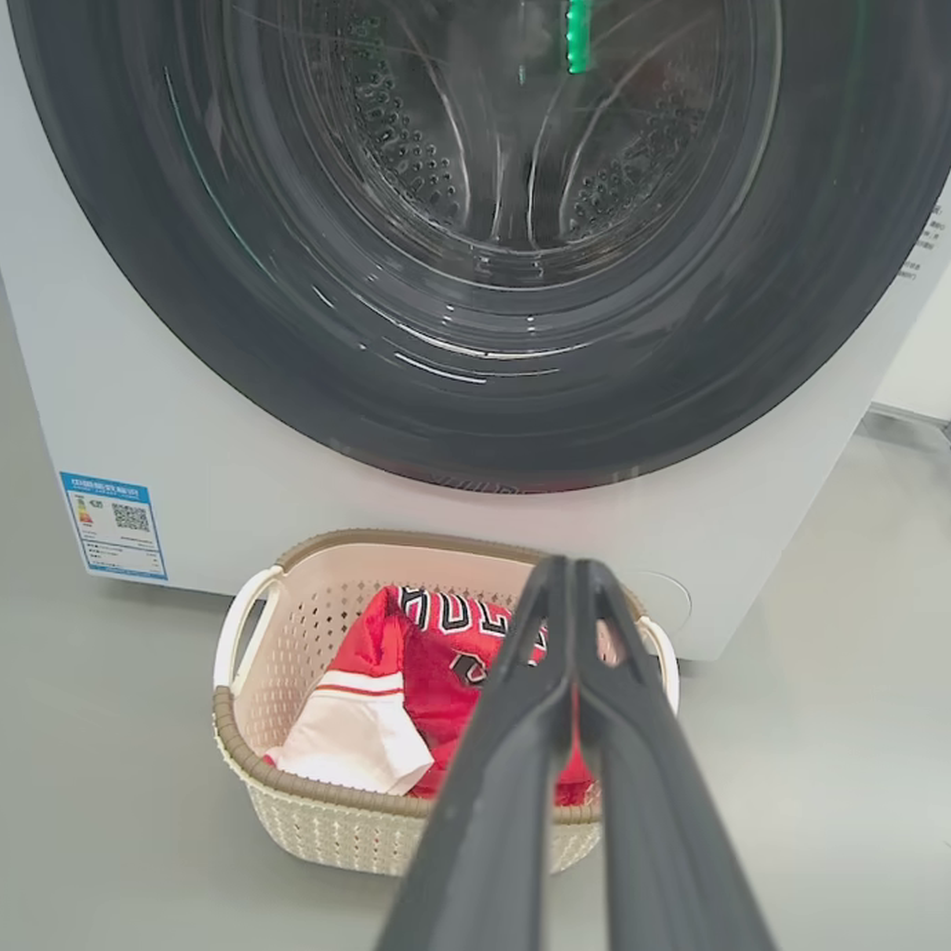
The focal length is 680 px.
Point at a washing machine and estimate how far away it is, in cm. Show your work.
Position in the image: (478, 247)
Edge pixels: (14, 317), (913, 317)
Apparent size = 913 - 14 = 899 px
True size ~ 56.5 cm
Depth = focal length * true size / apparent size = 680 * 56.5 / 899 = 42.7 cm
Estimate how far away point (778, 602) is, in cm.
76.2
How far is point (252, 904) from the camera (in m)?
0.414
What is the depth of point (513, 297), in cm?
44.6
